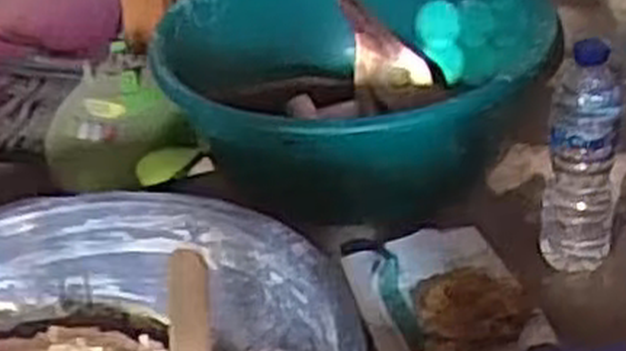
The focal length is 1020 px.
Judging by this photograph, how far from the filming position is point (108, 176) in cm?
117.4

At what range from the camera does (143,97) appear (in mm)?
1160

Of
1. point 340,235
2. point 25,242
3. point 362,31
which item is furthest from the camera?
point 362,31

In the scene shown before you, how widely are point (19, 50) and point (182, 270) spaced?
2.315 ft

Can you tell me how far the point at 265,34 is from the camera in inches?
48.31

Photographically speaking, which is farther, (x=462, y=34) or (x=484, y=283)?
(x=462, y=34)

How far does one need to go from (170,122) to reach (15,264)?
1.097 ft

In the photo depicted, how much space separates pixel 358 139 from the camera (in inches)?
37.08

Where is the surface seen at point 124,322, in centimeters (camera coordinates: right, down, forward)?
(-16.3, 12.7, 89.3)

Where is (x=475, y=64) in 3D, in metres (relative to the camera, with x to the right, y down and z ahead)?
(0.194, -0.132, 1.204)

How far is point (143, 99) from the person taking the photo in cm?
116.0

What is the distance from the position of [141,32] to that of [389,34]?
1.198ft

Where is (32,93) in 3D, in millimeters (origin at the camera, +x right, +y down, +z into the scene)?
(-331, -97, 1219)

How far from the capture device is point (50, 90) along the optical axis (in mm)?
1223

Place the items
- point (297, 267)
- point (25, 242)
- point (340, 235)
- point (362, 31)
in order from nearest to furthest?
point (297, 267), point (25, 242), point (340, 235), point (362, 31)

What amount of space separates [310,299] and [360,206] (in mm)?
283

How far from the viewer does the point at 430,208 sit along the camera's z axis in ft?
3.457

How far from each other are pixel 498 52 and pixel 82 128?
47.4 cm

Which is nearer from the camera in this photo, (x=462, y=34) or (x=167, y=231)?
(x=167, y=231)

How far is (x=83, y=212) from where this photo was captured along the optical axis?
0.849 metres

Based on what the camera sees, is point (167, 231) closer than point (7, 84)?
Yes

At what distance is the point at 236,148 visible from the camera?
98.0cm

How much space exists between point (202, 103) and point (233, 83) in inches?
9.11
